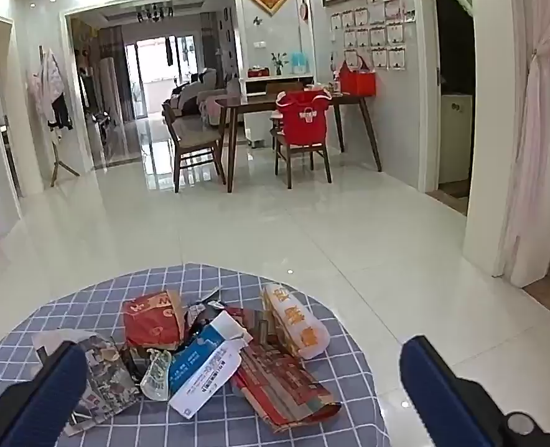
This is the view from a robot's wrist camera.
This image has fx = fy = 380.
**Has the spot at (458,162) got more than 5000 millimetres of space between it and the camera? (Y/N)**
N

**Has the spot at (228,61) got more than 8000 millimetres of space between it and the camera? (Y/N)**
N

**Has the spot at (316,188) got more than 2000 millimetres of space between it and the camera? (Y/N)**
Y

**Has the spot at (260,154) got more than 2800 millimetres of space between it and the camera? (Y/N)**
Y

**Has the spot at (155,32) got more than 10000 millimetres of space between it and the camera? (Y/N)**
N

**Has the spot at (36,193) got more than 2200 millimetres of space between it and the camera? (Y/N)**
Y

